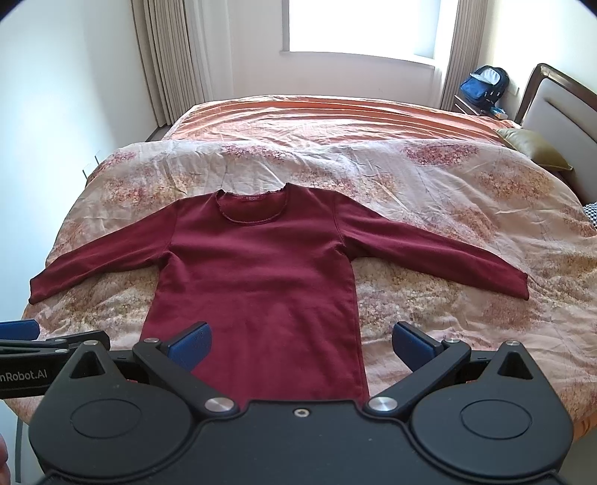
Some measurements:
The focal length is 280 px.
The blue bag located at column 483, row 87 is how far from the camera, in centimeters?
That's 155.8 centimeters.
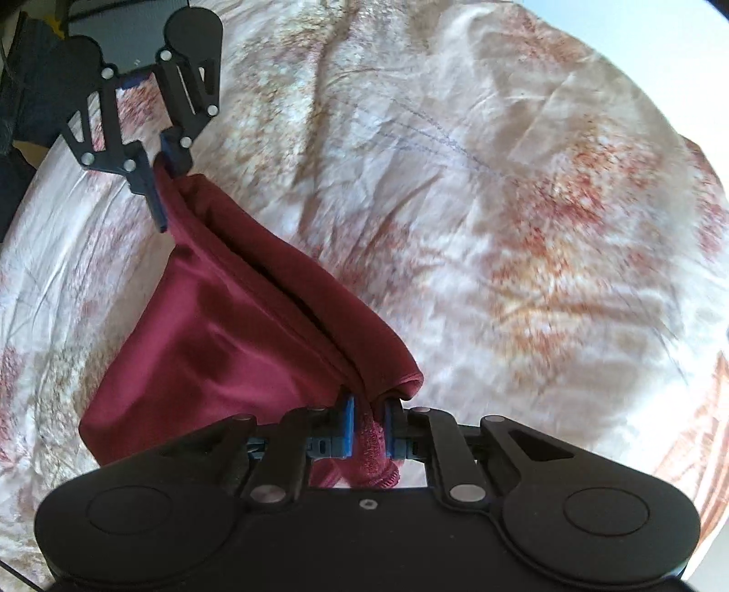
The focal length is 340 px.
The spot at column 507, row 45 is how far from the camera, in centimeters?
That's 26.8 centimeters.
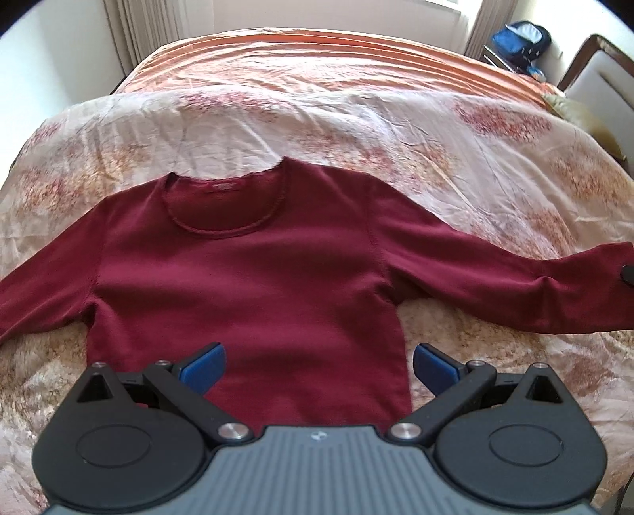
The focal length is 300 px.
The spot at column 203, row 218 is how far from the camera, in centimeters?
That's 34.9 centimeters.
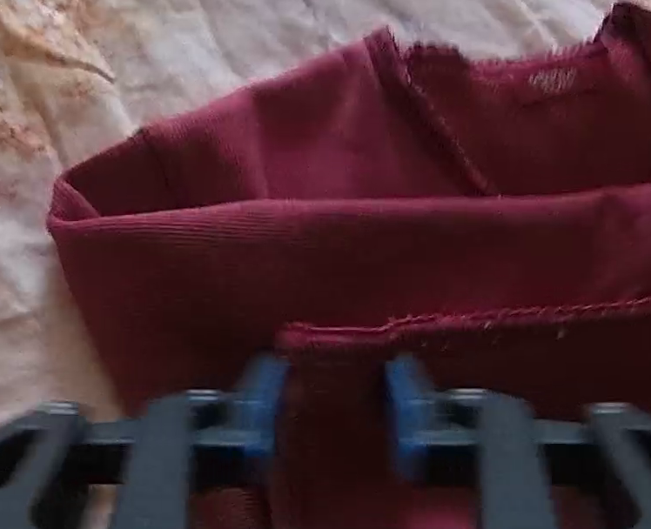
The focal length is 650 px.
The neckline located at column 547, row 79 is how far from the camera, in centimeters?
That's 25.6 centimeters.
